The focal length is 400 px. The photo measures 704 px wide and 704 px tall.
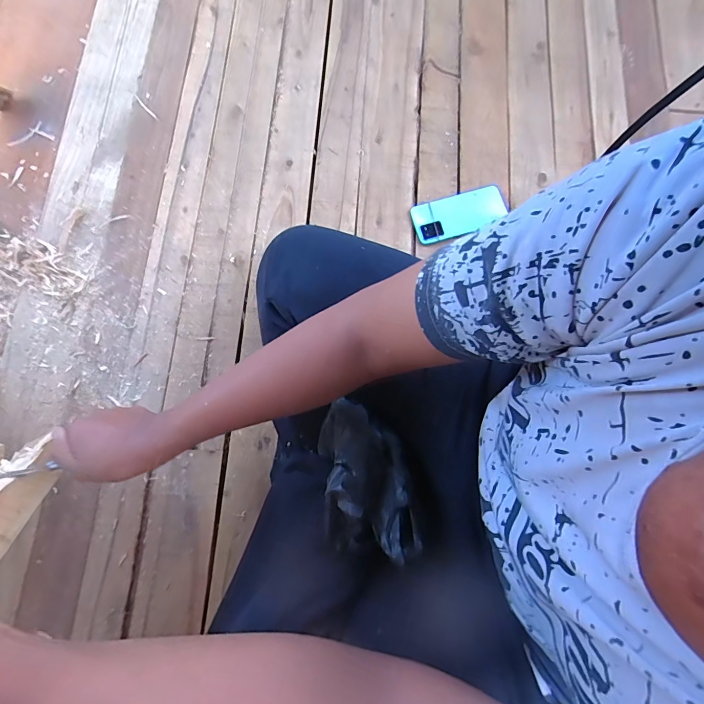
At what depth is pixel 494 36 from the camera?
74.1 cm

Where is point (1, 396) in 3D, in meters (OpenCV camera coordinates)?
(-0.552, 0.070, 0.623)

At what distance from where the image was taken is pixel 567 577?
251 millimetres

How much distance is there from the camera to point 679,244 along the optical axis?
0.17 metres

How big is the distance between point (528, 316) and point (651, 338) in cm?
6.8

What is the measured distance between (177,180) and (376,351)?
580 mm

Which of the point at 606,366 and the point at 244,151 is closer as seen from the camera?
the point at 606,366

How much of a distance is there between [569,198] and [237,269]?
563 mm

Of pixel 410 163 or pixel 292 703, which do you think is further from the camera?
pixel 410 163

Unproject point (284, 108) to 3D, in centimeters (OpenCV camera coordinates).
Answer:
(-13.0, -46.5, 75.6)

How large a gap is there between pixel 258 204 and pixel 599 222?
62.2 centimetres

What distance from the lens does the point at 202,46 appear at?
78.0 cm

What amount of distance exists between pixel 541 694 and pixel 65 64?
122.9cm

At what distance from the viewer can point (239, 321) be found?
2.154 ft

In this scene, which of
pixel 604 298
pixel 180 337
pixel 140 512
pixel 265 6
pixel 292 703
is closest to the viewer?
pixel 604 298

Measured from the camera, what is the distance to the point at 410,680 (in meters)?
0.29

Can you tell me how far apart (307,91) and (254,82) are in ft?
0.34

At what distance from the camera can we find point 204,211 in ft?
2.29

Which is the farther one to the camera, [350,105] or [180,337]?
[350,105]

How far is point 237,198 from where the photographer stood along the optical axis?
714 millimetres

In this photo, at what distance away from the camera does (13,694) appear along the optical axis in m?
0.22

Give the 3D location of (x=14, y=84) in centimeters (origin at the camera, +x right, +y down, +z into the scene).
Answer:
(-64.8, -51.2, 75.9)

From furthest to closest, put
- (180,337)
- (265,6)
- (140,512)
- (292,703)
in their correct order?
(265,6) > (180,337) > (140,512) > (292,703)
